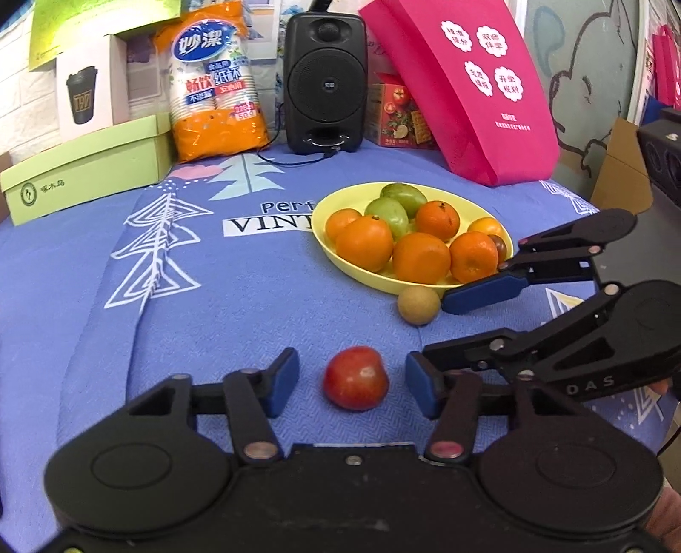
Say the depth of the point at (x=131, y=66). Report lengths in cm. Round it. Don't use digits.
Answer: thirty-four centimetres
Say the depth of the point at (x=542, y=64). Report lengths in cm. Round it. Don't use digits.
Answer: sixty centimetres
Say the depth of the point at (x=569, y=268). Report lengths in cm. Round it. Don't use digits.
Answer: fifteen centimetres
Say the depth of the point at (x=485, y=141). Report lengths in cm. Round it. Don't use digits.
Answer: forty centimetres
